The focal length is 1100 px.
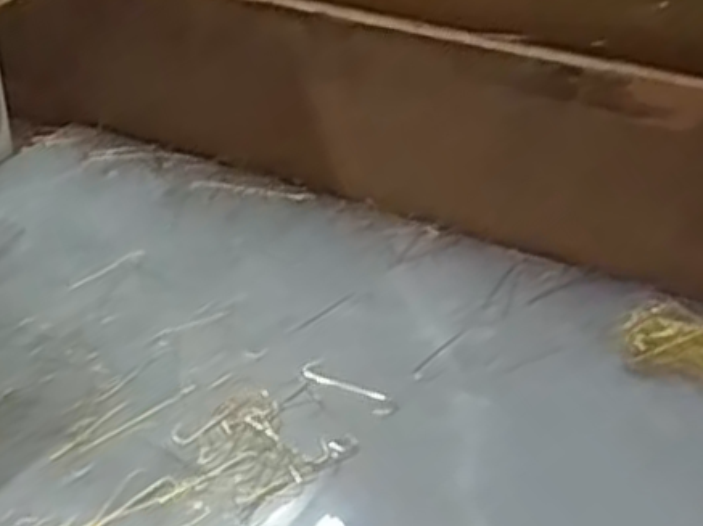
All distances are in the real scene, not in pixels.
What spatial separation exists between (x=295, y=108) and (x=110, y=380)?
30.6 centimetres

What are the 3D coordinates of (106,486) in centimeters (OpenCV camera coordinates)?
(-13.0, 11.9, 57.7)

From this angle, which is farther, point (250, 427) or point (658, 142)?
point (658, 142)

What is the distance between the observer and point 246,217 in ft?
2.657

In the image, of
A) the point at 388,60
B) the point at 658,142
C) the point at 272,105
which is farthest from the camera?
the point at 272,105

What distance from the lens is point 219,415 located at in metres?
0.622

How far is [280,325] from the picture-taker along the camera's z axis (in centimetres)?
71.6

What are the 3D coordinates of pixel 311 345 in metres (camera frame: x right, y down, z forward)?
(-0.026, 0.052, 0.696)

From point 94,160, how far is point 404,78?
0.275 m

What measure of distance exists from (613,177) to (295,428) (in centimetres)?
27.5

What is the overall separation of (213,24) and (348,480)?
1.325 ft

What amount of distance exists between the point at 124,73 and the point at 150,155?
0.076m

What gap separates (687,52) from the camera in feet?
2.387

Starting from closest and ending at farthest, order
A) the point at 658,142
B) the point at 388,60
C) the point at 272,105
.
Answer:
the point at 658,142, the point at 388,60, the point at 272,105

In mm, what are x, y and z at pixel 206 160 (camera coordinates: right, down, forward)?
(-118, -84, 884)

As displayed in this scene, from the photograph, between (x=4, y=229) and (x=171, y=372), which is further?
(x=4, y=229)

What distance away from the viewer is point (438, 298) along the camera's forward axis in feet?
2.419

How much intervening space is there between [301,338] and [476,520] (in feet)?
0.604

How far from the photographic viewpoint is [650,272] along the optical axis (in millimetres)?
780

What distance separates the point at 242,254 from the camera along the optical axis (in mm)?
769

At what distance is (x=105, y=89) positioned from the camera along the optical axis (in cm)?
92.8

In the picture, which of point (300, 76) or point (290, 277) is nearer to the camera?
point (290, 277)

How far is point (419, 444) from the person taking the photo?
0.614m
